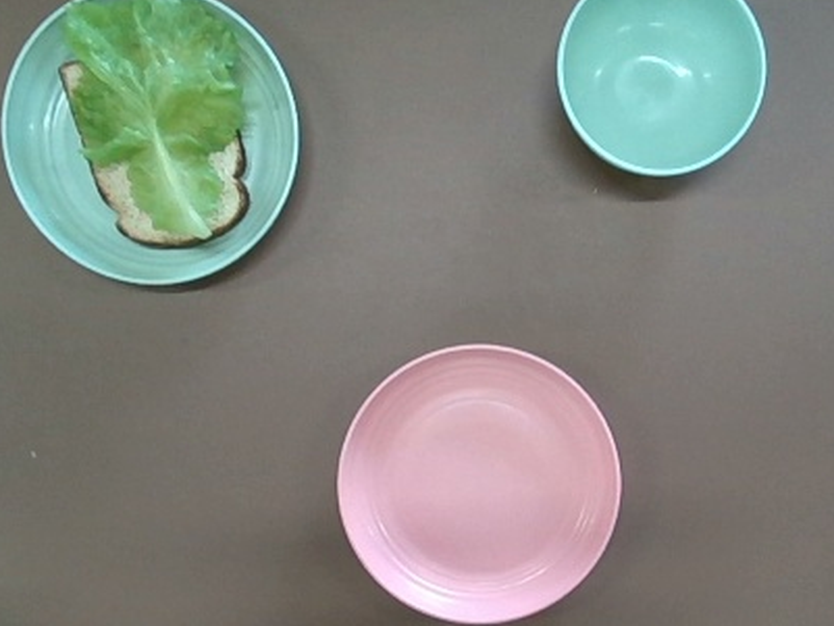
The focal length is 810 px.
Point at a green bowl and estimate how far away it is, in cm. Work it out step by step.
Location: (662, 46)
Opposite edges: (558, 68), (766, 68)
Size in pixels = 766 − 558 = 208 px
True size ≈ 13.6 cm
Distance from the camera = focal length × true size / size in pixels = 810 × 13.6 / 208 = 53.0 cm
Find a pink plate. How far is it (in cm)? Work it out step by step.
Location: (477, 483)
Opposite edges: (340, 484), (618, 484)
Size in pixels = 618 − 340 = 278 px
True size ≈ 19.6 cm
Distance from the camera = focal length × true size / size in pixels = 810 × 19.6 / 278 = 57.1 cm
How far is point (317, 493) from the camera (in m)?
0.589
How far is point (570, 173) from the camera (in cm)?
56.9
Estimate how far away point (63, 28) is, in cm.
53.9
